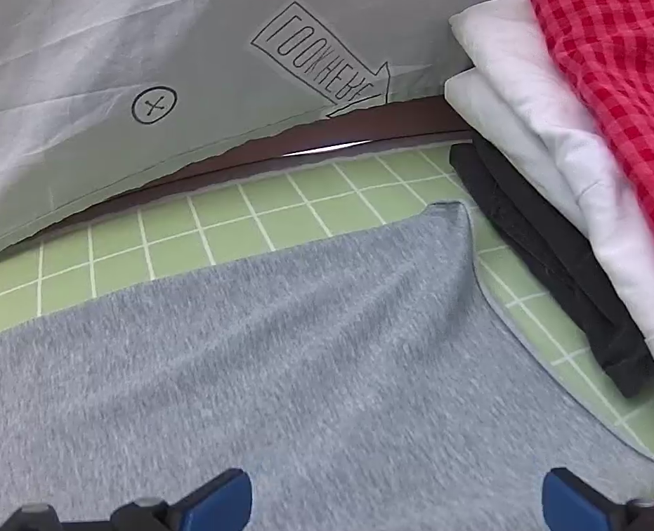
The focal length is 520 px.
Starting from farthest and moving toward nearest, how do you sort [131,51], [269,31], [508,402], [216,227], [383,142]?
[383,142], [216,227], [269,31], [131,51], [508,402]

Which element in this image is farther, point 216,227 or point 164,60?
point 216,227

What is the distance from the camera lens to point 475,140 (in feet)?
1.22

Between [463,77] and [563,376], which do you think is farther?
[463,77]

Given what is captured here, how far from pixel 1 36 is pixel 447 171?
33.8 centimetres

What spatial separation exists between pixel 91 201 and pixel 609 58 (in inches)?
13.26

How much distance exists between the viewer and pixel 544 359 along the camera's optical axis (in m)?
0.25

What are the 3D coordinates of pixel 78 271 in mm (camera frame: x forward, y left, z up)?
(313, 161, 1)

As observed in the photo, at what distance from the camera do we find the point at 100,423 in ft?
0.74

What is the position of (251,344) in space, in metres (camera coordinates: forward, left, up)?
(0.264, 0.039, -0.039)

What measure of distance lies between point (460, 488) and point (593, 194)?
0.504ft

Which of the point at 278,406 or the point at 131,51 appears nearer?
the point at 278,406

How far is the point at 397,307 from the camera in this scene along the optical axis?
0.28m

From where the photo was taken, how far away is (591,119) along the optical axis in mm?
258

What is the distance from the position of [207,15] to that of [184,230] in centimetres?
14.0

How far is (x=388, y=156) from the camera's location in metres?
0.42

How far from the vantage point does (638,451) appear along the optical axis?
206mm

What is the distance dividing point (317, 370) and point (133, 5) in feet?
0.75

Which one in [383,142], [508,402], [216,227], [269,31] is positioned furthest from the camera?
[383,142]

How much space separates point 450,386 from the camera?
0.794ft

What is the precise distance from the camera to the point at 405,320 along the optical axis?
276 mm

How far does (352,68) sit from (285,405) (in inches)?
9.62

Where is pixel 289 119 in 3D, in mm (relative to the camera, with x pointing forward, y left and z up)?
(367, 28, 105)
